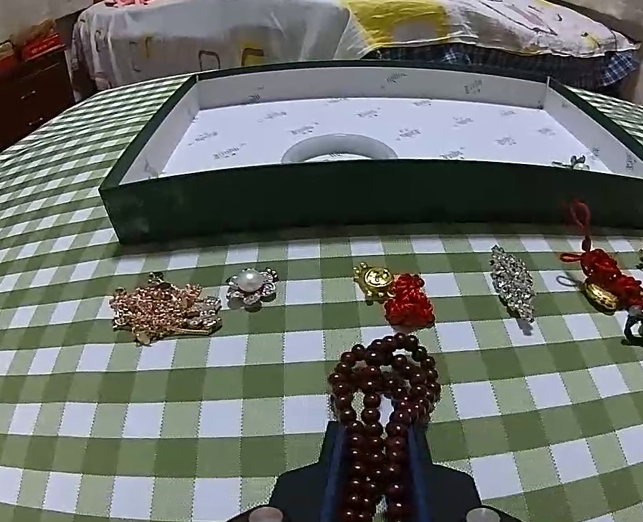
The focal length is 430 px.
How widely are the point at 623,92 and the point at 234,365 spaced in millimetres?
1917

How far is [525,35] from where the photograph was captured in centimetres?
81.4

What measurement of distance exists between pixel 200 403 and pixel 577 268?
0.181m

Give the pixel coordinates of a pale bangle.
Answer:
[339, 150]

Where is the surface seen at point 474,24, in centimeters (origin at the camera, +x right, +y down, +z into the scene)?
(27.2, -47.3, 70.6)

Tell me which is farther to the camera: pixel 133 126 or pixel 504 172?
pixel 133 126

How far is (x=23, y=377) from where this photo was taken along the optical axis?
15.0 cm

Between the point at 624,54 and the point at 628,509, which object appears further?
the point at 624,54

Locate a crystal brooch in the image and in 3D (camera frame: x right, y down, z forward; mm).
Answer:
(512,281), at (84, 7, 176)

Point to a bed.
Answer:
(348,21)

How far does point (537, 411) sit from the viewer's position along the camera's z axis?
0.128 m

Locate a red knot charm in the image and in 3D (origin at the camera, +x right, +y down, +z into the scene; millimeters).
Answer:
(407, 299), at (32, 14, 160)

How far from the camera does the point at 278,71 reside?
0.356m

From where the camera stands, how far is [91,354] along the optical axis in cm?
15.8

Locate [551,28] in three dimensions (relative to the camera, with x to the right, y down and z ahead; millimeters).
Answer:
(616, -703, 974)

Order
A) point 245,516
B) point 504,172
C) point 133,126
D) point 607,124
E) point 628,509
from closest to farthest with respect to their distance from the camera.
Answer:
point 245,516, point 628,509, point 504,172, point 607,124, point 133,126

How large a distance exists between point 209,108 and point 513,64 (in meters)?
0.767

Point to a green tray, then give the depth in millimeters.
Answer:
(389, 203), 205 millimeters

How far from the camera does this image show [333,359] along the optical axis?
5.93 inches

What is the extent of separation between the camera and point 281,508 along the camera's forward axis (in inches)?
3.04

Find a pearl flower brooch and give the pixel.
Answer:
(252, 288)

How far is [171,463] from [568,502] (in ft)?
0.419

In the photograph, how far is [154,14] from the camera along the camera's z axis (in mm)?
1047
